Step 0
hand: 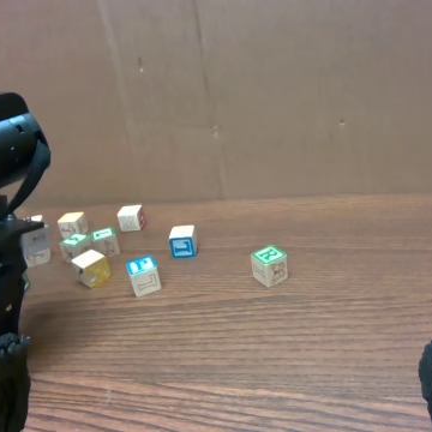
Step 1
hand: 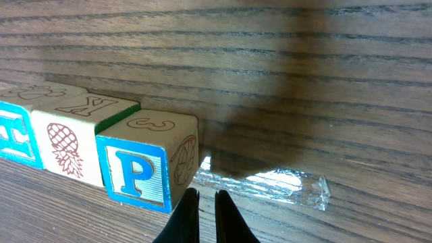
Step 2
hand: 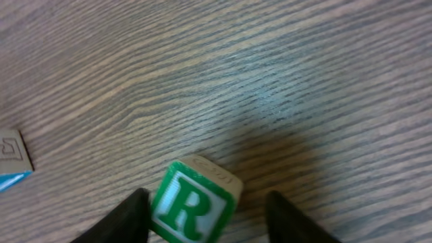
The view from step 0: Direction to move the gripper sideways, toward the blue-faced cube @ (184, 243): left.
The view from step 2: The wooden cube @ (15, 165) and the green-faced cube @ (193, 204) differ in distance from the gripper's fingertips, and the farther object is the wooden cube.
